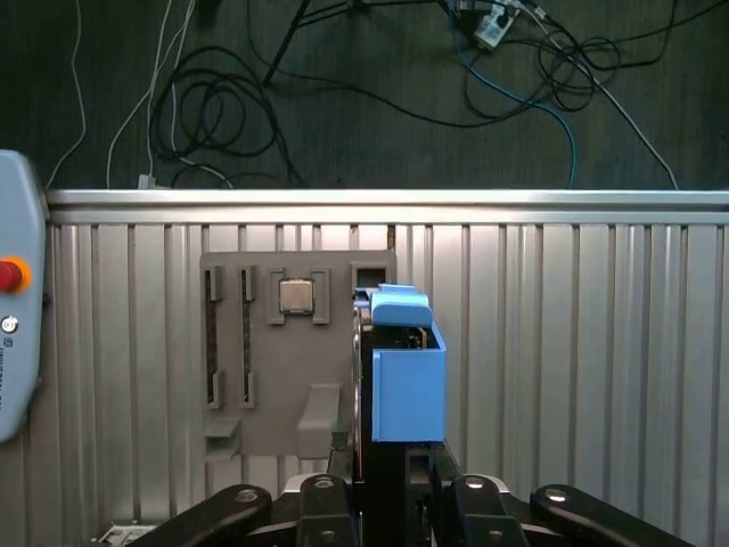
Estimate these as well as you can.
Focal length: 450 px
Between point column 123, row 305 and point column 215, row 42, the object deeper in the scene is point column 215, row 42.
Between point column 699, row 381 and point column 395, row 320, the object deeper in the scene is point column 699, row 381.
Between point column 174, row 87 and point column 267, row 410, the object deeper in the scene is point column 174, row 87.
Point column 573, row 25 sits one hundred thirty centimetres from the camera.
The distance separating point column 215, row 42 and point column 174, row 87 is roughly eighteen centimetres.
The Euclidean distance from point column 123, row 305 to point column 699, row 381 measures sixty-three centimetres.
